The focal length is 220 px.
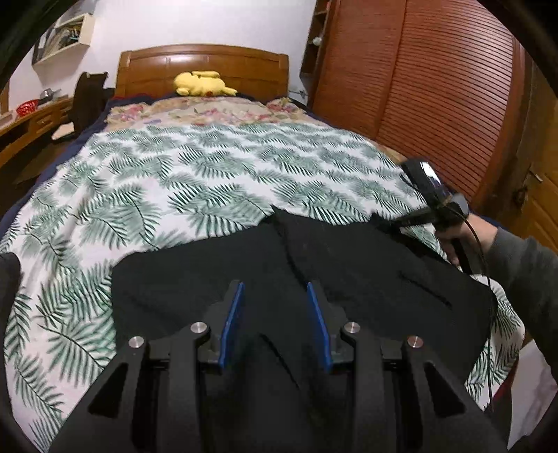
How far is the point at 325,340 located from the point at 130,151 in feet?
2.216

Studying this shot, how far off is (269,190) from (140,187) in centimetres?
27.0

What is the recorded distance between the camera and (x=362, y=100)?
1.045 m

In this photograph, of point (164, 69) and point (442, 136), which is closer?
point (442, 136)

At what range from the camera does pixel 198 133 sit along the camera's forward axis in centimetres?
70.3

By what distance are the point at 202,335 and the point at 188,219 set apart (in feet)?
0.929

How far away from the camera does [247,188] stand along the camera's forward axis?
431mm

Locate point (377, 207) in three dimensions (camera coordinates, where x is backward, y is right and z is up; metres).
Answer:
(-0.462, 0.236, 0.057)

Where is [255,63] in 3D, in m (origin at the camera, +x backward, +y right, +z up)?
(-1.376, -0.181, 1.412)

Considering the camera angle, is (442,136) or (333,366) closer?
(333,366)

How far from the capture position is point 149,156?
48.0cm

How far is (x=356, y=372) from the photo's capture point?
0.202 feet

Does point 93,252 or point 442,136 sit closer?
point 93,252

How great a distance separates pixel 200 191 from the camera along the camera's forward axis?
1.297 feet

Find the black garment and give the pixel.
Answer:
[349,264]

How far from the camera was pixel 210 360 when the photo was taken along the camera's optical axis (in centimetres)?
6.7

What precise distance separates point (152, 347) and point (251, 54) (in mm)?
1984

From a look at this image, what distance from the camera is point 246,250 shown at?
0.253 meters
